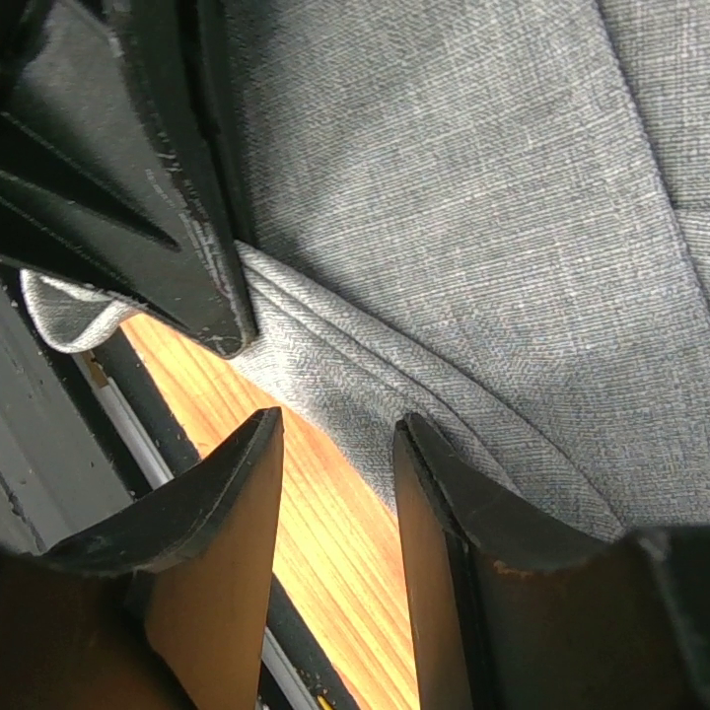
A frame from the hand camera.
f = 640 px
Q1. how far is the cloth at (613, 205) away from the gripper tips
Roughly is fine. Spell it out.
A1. eight centimetres

